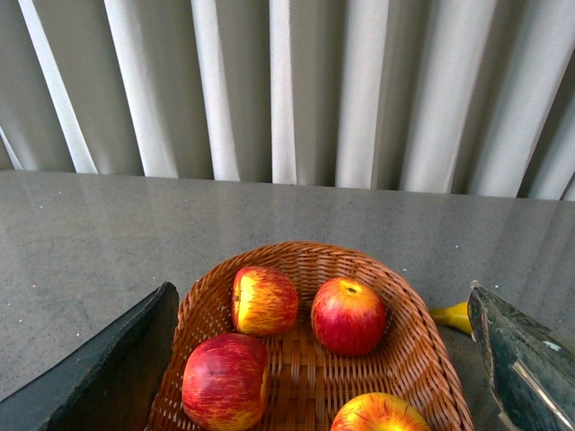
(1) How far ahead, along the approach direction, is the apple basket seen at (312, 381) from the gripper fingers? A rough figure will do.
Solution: Around 5 in.
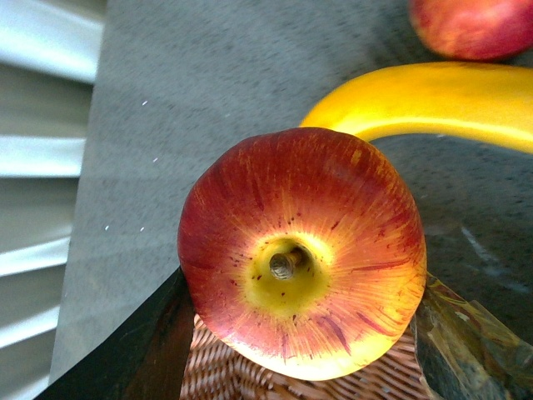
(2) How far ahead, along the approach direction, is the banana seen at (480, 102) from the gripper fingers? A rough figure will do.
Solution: Around 3 in.
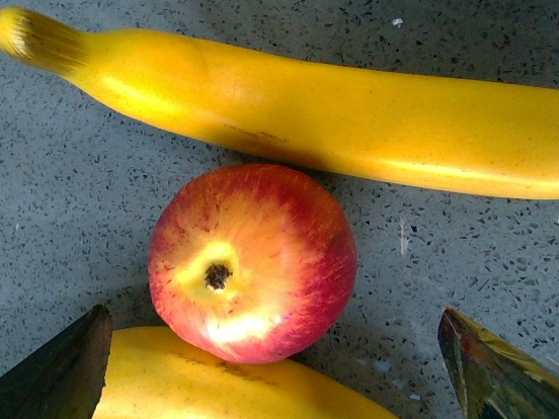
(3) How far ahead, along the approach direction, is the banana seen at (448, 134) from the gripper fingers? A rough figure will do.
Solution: Around 2 in.
